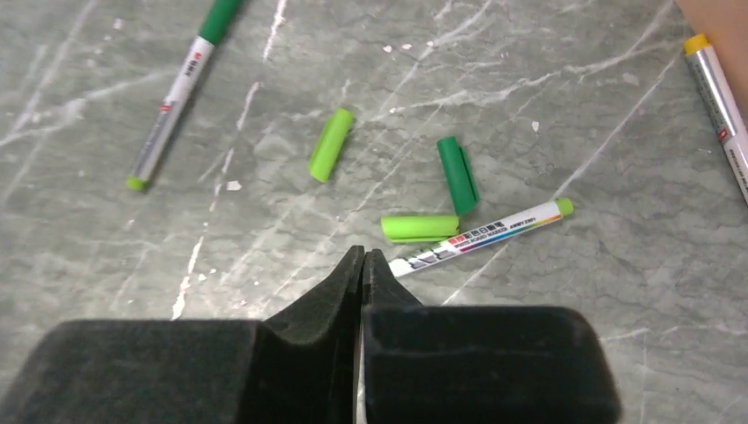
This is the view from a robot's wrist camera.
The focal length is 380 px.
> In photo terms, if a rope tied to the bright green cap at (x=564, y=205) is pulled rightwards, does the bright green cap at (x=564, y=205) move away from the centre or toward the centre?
Away from the centre.
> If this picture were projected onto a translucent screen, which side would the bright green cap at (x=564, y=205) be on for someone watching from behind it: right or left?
Left.
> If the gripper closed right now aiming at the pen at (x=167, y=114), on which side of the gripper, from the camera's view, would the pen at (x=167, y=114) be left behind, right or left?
Left.
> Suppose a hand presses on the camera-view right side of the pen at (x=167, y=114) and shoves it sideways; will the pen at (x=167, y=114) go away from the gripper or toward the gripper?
Away from the gripper.
